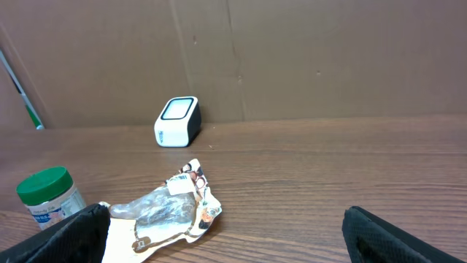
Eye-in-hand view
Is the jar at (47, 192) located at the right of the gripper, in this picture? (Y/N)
N.
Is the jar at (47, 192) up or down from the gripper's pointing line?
Shift down.
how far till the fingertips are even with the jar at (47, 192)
Something like 19.8 cm.
